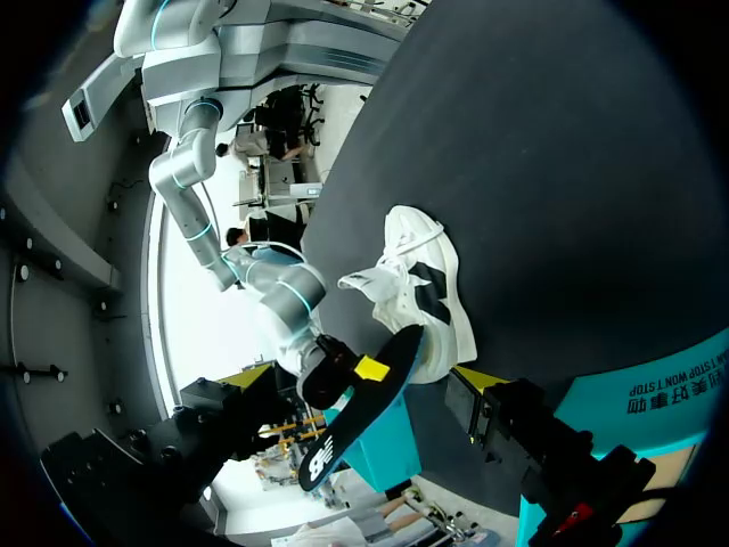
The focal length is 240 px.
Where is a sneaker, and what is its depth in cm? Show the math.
Location: (411, 287)
Edges: (382, 323), (457, 265)
Size in pixels = sqrt((457 - 382)^2 + (323 - 265)^2) = 95 px
Real size: about 14.3 cm
Depth = focal length * real size / size in pixels = 240 * 14.3 / 95 = 36.1 cm
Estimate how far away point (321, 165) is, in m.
3.140
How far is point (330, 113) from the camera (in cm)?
263.6
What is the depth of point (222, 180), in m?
3.319
